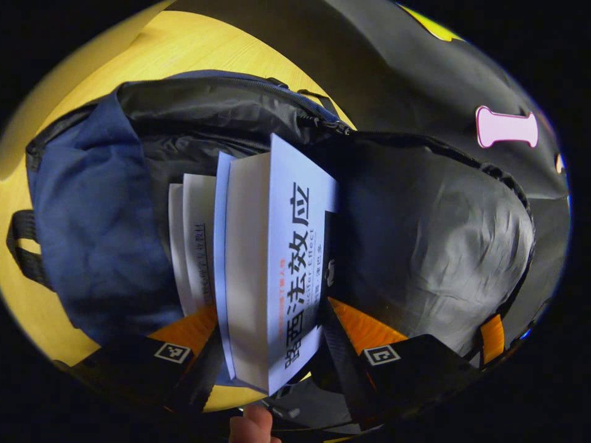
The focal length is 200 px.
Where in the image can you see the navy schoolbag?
(90, 215)

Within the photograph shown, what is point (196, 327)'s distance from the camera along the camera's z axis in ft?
0.254

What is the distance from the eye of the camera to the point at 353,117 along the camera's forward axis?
0.457 metres

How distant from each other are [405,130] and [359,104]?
0.139m

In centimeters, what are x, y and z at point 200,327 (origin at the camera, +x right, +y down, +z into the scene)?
(-4.9, 6.3, 7.9)

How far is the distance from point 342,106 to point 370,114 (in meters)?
0.082

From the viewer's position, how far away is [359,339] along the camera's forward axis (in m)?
0.080

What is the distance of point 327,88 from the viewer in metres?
0.381

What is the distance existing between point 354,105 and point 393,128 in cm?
12.2

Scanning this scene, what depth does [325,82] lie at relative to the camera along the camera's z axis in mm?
352

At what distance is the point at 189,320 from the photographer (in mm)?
84

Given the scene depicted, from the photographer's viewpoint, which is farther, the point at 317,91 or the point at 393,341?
the point at 317,91

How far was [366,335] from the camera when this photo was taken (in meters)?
0.084

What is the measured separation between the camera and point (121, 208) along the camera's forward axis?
0.105 meters

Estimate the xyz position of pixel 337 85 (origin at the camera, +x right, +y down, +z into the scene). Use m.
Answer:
(0.106, -0.374, 0.355)

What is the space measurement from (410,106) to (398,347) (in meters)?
0.520
